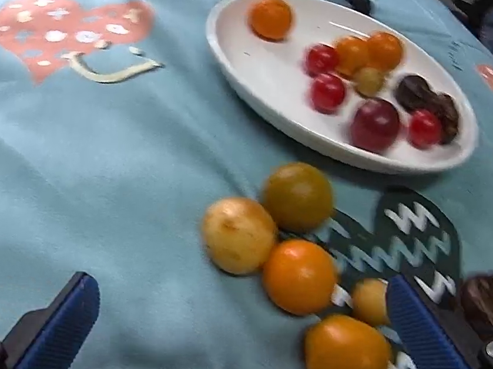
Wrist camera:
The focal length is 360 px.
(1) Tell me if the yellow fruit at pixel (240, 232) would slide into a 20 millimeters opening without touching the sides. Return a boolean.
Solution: false
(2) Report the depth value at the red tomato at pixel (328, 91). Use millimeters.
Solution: 262 millimeters
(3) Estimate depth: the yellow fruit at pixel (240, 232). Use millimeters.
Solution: 164 millimeters
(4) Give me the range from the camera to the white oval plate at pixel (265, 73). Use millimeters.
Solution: 293 millimeters
